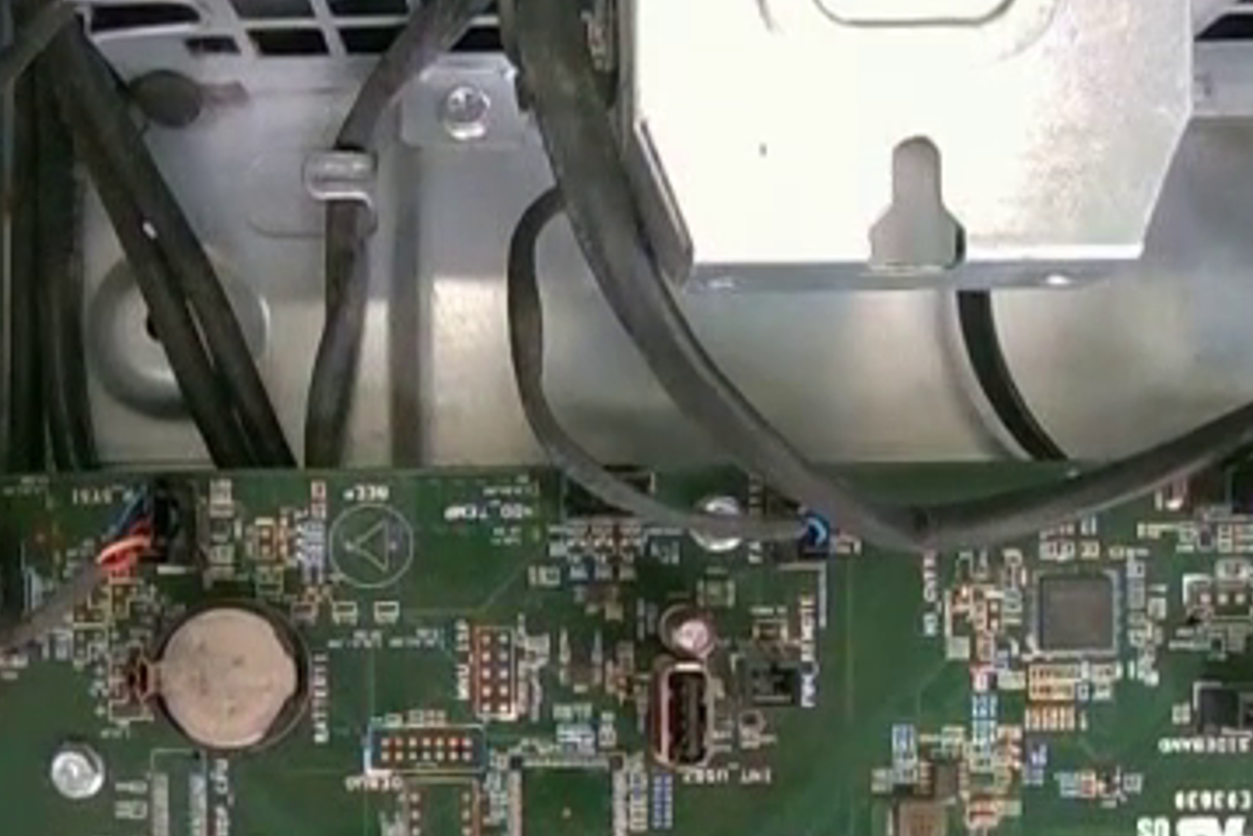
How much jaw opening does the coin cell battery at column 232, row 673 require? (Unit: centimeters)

about 2.1 centimeters

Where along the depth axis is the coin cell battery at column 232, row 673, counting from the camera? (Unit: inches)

about 7.8 inches

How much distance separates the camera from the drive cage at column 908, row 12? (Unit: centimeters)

about 11.9 centimeters

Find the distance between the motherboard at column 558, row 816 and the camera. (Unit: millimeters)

about 203 millimeters

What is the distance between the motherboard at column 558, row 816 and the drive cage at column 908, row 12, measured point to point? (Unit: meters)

about 0.120 meters

